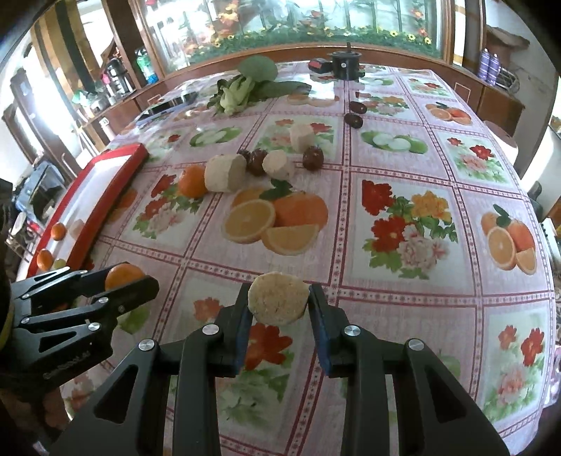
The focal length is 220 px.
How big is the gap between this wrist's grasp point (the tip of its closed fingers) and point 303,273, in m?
0.027

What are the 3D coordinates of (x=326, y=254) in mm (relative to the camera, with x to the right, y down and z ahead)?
(35, 15, 154)

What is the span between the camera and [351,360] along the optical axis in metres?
0.064

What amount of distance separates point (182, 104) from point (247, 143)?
11.81 inches

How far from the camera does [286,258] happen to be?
0.519 feet

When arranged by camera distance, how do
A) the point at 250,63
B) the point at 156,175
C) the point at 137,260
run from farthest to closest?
the point at 250,63 > the point at 156,175 > the point at 137,260

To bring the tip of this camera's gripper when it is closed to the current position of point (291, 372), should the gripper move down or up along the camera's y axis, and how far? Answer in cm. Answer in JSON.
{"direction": "down", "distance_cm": 4.9}

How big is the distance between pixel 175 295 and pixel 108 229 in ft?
0.535

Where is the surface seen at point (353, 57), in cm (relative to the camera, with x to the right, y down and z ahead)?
(14.6, -34.7, 29.9)

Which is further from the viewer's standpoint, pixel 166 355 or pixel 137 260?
pixel 137 260

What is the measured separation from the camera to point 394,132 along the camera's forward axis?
0.223 meters

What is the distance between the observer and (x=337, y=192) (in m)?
0.184

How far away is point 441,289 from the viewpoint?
12.0 cm

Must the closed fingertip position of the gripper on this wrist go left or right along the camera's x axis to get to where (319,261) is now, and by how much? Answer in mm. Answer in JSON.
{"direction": "right", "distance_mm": 28}

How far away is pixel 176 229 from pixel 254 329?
123 millimetres

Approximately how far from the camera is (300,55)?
0.853 m

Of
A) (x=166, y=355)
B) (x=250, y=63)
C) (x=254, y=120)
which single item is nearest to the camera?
(x=166, y=355)

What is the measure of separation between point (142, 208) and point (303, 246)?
19.7cm

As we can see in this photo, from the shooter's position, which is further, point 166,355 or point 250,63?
point 250,63

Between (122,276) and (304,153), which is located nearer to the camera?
(122,276)

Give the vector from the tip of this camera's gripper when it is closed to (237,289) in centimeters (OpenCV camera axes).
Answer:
(-3.1, 0.4, 2.2)

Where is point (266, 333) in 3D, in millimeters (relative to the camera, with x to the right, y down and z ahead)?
(-8, 65, 130)

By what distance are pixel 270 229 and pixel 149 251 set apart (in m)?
0.122

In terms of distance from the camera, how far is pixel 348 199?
0.583ft

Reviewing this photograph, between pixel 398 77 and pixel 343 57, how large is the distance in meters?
0.140

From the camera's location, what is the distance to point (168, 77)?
1.009 meters

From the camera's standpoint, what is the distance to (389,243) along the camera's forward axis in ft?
0.488
